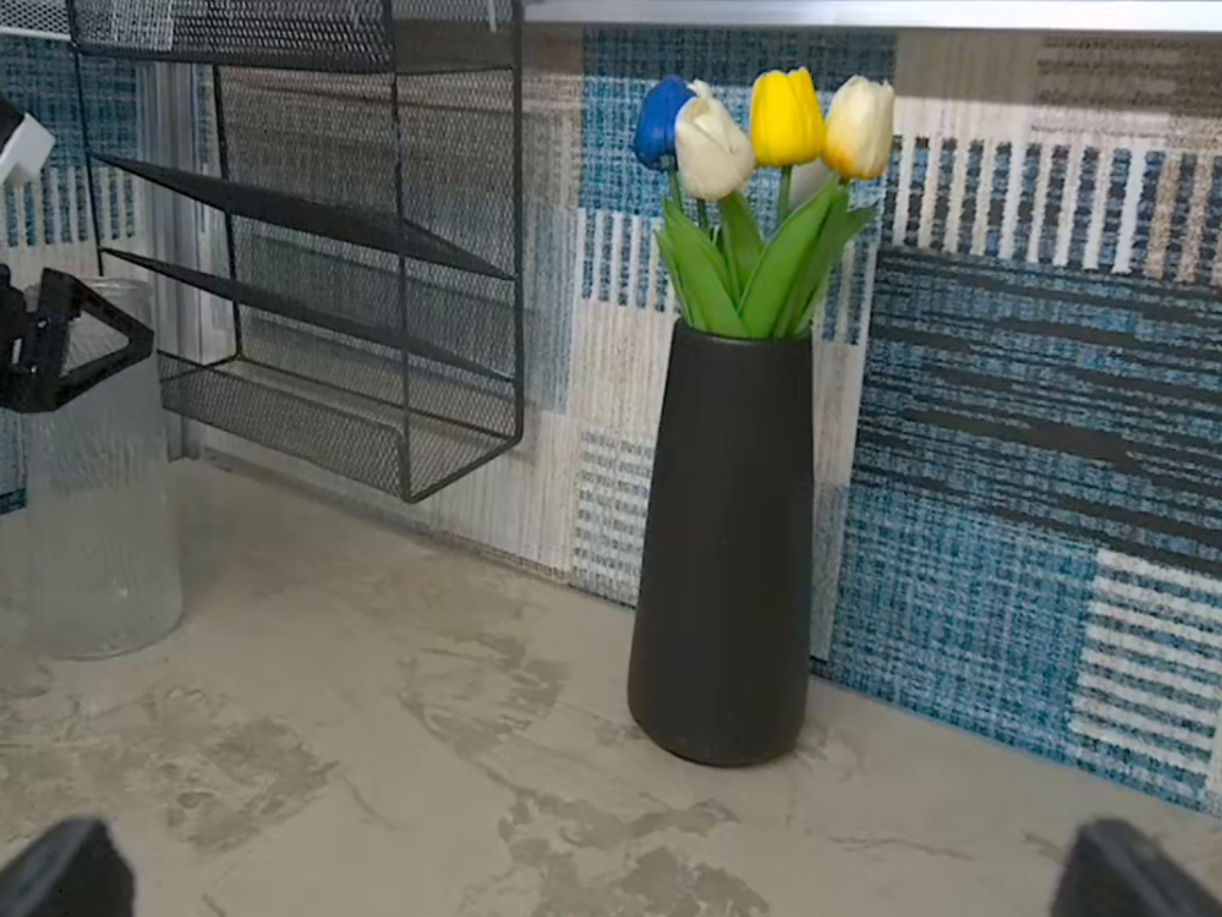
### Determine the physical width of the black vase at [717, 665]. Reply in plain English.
The true width of the black vase at [717, 665] is 85 mm.

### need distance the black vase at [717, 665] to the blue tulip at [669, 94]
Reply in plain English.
The distance of the black vase at [717, 665] from the blue tulip at [669, 94] is about 269 mm.

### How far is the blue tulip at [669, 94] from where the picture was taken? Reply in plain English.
In this image, the depth of the blue tulip at [669, 94] is roughly 471 mm.

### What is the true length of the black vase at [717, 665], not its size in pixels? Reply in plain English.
The true length of the black vase at [717, 665], not its pixel size, is 208 mm.

